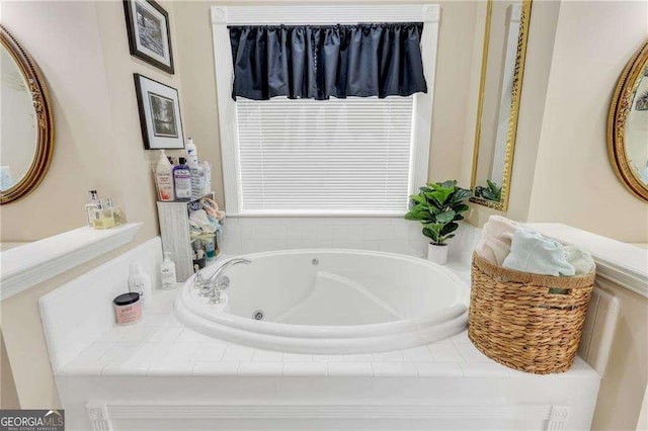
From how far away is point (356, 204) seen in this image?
6.57 ft

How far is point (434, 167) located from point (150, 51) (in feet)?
5.89

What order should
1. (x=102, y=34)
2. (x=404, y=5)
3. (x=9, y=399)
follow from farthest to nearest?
(x=404, y=5), (x=102, y=34), (x=9, y=399)

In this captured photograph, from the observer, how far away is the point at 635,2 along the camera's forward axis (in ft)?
3.78

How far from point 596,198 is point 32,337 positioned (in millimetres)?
2274

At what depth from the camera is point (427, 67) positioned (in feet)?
5.81

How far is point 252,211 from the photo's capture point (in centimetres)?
202

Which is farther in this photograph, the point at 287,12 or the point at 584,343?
the point at 287,12

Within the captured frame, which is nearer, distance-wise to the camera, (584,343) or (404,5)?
(584,343)

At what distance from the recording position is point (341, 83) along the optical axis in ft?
5.86

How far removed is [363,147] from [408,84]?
47 cm

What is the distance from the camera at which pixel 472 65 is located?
1769 mm

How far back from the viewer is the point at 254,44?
5.78 feet

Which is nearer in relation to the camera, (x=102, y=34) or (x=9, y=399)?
(x=9, y=399)

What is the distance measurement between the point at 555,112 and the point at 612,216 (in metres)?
0.60

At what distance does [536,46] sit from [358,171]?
3.58 ft

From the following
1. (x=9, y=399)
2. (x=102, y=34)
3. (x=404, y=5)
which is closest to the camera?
(x=9, y=399)

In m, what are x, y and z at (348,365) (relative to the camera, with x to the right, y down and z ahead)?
(0.08, 0.50, 0.94)

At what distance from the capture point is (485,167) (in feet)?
5.50

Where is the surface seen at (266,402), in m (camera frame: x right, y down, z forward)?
(-0.19, 0.62, 0.93)

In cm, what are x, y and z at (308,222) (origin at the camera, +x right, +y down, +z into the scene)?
(-11, 5, 199)

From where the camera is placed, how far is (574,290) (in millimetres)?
835

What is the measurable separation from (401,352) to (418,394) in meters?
0.13
